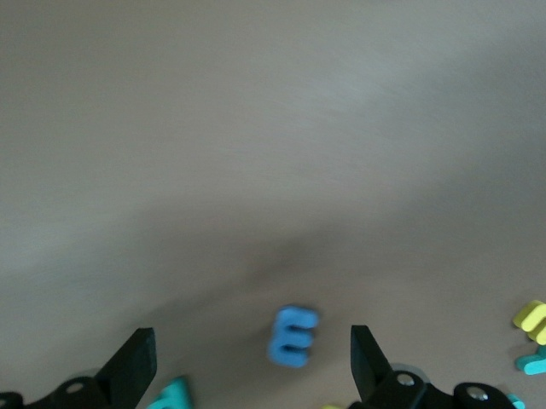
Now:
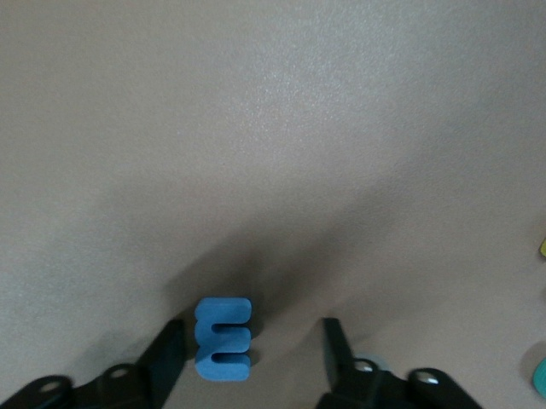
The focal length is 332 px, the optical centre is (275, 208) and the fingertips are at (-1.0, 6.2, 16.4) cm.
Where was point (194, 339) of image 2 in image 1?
[269, 333]
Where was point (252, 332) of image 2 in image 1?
[313, 335]
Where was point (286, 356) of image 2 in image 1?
[334, 354]
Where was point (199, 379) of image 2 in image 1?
[266, 361]
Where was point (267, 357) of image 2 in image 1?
[320, 353]
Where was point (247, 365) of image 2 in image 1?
[305, 357]
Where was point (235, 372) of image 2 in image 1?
[294, 361]
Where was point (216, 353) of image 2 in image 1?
[284, 345]
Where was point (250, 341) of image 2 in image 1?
[311, 340]
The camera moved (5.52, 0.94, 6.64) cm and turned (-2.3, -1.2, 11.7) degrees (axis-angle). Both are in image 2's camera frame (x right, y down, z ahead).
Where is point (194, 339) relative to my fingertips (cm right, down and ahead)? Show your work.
Match in image 1: (269, 333)
Lens distortion: small
Without the rotation = (269, 333) rotated by (2.3, 1.2, -11.7) degrees = (300, 316)
Parallax in x = 300 - 194 = 106 px
Pixels from centre = 300 - 275 = 25 px
Depth = (focal length * move right - pixels from centre * move ahead) / parallax = (332 * 5.52 - 25 * 6.64) / 106 = (1832.64 - 166) / 106 = 1666.64 / 106 = 15.7 cm
Right of the camera = (x - centre x) * depth / focal length = (194 - 275) * 15.7 / 332 = -3.8 cm
Down from the camera = (y - centre y) * depth / focal length = (339 - 208) * 15.7 / 332 = 6.2 cm
Offset = (right, down, depth) - fingertips = (-3.8, 6.2, 15.7) - (-1.0, 6.2, 16.4) = (-2.8, 0.0, -0.7) cm
Between the fingers? maybe
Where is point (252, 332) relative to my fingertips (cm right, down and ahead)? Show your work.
Match in image 1: (313, 335)
Lens distortion: small
Without the rotation = (313, 335) rotated by (2.3, 1.2, -11.7) degrees = (343, 310)
Parallax in x = 343 - 252 = 91 px
Pixels from centre = 343 - 275 = 68 px
Depth = (focal length * move right - pixels from centre * move ahead) / parallax = (332 * 5.52 - 68 * 6.64) / 91 = (1832.64 - 451.52) / 91 = 1381.12 / 91 = 15.2 cm
Right of the camera = (x - centre x) * depth / focal length = (252 - 275) * 15.2 / 332 = -1.1 cm
Down from the camera = (y - centre y) * depth / focal length = (332 - 208) * 15.2 / 332 = 5.7 cm
Offset = (right, down, depth) - fingertips = (-1.1, 5.7, 15.2) - (-1.0, 6.2, 16.4) = (-0.1, -0.5, -1.2) cm
Between the fingers? yes
